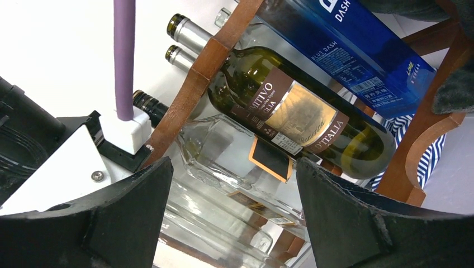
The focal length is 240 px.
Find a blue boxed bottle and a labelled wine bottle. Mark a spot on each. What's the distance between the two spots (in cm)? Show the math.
Blue boxed bottle: at (333, 30), depth ≈ 25.5 cm
Labelled wine bottle: at (279, 93), depth ≈ 25.6 cm
Difference in the image plane ≈ 8.9 cm
Depth difference = 25.6 - 25.5 = 0.1 cm
Total distance = √(difference in the image plane² + depth difference²) = √(8.9² + 0.1²) = 8.9 cm
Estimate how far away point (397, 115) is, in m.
0.319
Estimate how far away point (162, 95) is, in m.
0.403
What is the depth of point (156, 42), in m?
0.401
